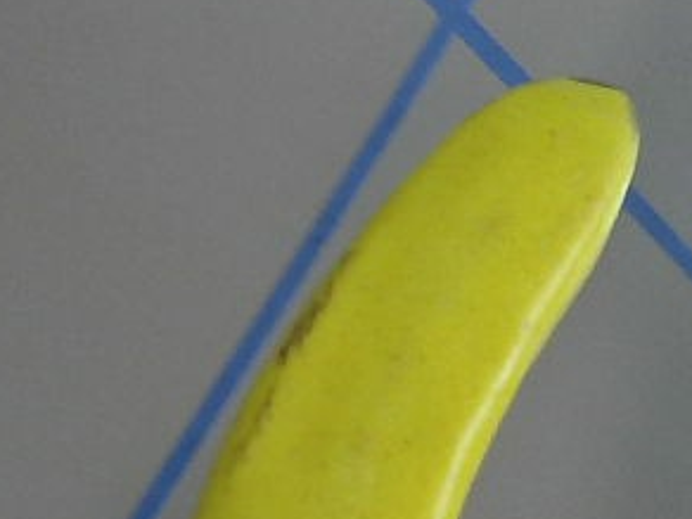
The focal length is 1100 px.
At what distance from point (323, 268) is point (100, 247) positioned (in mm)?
93

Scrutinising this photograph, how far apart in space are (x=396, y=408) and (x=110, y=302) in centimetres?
26.0

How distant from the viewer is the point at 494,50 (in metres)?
0.441

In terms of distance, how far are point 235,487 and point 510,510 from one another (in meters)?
0.414

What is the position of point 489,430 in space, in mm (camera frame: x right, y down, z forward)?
(16, 19, 131)

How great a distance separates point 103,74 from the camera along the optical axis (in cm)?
34.6

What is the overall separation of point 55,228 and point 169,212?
4.2 centimetres

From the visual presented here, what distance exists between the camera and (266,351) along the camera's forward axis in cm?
41.6

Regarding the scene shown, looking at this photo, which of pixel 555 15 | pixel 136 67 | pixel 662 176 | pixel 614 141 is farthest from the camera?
pixel 662 176

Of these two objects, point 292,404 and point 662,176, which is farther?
point 662,176

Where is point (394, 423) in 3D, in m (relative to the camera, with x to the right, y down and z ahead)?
(0.005, 0.018, 0.125)

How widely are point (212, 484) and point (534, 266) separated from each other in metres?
0.046

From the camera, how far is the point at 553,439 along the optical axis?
527 millimetres

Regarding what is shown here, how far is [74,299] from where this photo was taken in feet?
1.190

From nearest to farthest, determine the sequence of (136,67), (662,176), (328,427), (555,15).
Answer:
(328,427) → (136,67) → (555,15) → (662,176)

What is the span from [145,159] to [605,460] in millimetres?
296

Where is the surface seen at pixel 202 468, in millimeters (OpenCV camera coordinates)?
(-53, 77, 413)

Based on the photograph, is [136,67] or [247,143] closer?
[136,67]

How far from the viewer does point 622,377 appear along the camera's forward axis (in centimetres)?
54.4

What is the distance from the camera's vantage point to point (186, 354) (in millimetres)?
395

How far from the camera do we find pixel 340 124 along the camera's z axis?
0.407m

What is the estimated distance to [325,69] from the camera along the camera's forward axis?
39.6 cm

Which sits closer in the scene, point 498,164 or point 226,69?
point 498,164
